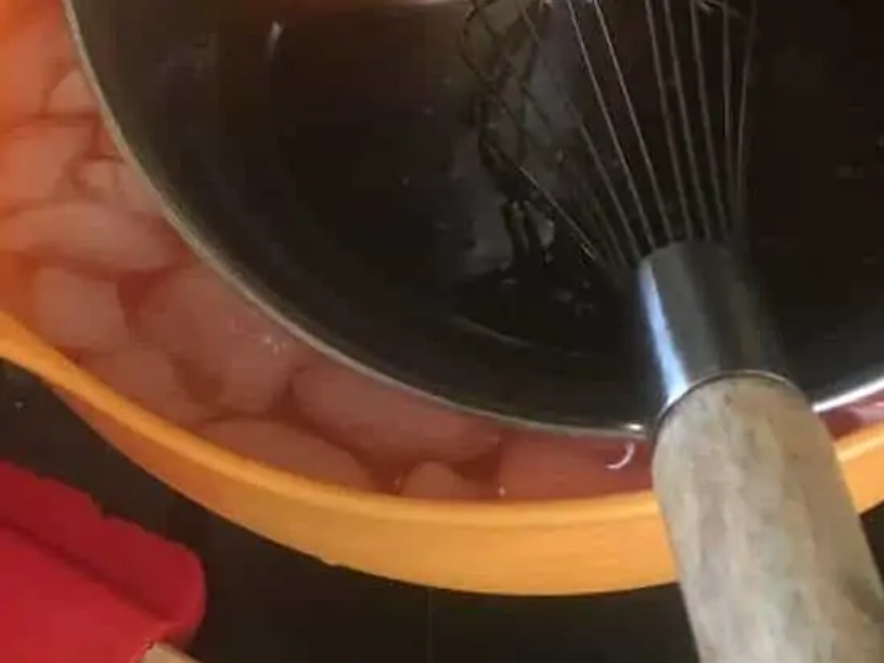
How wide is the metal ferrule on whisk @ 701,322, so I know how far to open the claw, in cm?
2.3 cm

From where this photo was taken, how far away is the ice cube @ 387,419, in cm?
58.7 cm

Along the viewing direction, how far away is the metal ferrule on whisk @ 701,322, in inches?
20.4 in

